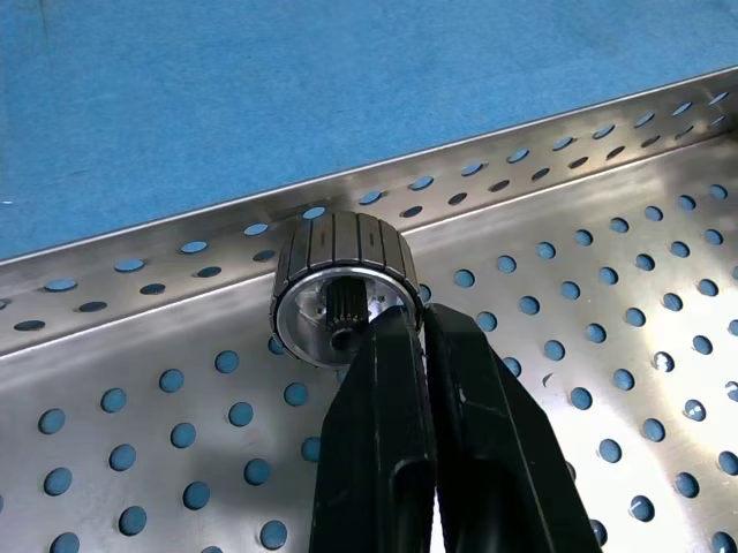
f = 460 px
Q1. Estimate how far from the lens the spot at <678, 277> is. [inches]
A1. about 5.8 inches

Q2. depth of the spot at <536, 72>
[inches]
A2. about 6.5 inches

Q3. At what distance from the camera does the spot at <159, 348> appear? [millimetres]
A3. about 123 millimetres

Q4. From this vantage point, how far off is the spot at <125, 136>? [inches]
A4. about 5.4 inches

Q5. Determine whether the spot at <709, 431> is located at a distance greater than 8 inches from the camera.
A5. no

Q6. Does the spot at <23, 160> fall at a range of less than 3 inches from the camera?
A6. no

